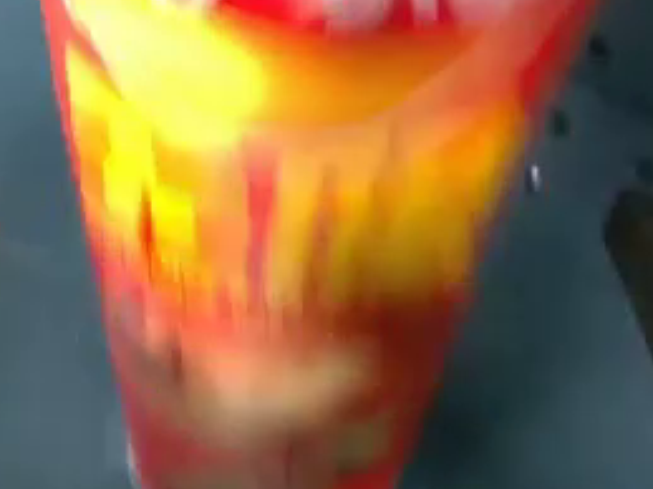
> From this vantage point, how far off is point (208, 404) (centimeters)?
12.6 centimeters.
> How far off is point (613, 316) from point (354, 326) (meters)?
0.168 meters.
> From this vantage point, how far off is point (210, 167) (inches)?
3.4 inches.
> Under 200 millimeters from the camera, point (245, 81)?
Yes.
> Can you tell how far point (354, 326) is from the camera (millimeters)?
110 millimeters.
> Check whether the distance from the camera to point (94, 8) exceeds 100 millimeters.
No.
